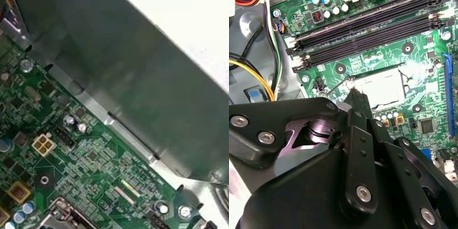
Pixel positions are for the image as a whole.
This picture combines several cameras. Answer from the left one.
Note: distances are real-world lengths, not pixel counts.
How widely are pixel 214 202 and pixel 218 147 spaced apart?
122 mm

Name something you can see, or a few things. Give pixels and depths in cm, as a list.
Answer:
- socket [73, 217]: 21.9 cm

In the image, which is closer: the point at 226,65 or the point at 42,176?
the point at 226,65

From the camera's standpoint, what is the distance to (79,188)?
22.5 centimetres

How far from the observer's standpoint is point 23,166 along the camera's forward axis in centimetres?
22.3

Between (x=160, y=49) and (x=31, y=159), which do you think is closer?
(x=160, y=49)

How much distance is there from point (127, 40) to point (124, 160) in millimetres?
126

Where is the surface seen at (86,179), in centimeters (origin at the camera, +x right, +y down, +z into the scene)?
(-1.7, 4.0, 22.6)

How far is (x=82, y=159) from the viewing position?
0.227m

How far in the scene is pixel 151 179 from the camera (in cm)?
23.0

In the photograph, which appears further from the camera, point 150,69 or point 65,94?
point 65,94

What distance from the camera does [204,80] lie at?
9.7 cm

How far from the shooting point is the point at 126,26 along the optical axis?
10.7 cm

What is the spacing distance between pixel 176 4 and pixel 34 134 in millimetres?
151

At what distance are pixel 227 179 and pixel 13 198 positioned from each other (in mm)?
125

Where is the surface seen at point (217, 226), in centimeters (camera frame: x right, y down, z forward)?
(6.1, 6.7, 21.8)

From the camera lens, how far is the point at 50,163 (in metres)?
0.225

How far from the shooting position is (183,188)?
24.1 cm
